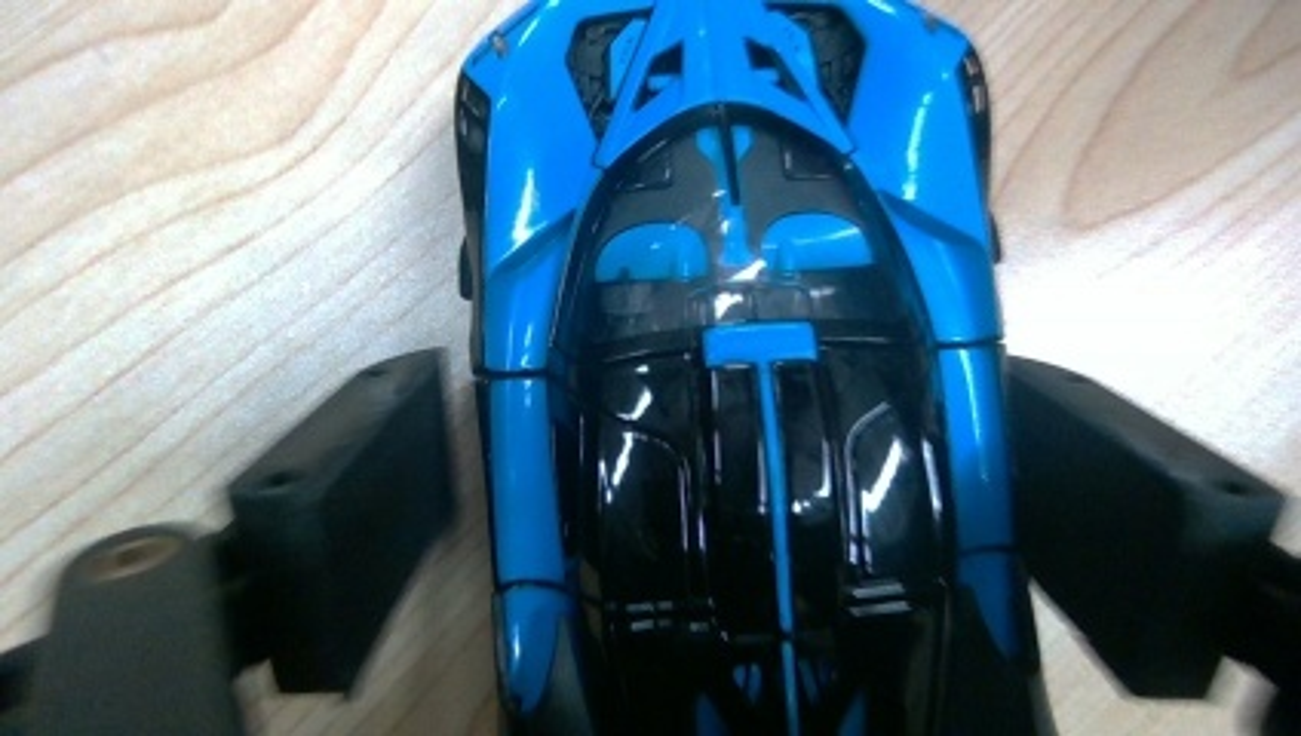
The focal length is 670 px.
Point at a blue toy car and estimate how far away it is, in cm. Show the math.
Pixel: (728, 253)
Endpoints: (480, 394), (1000, 348)
Apparent span = √((1000 - 480)² + (394 - 348)²) = 522 px
Real span ≈ 5.9 cm
Distance = focal length · real span / apparent span = 670 · 5.9 / 522 = 7.6 cm
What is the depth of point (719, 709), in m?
0.06
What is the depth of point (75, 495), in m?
0.10
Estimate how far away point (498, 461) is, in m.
0.08
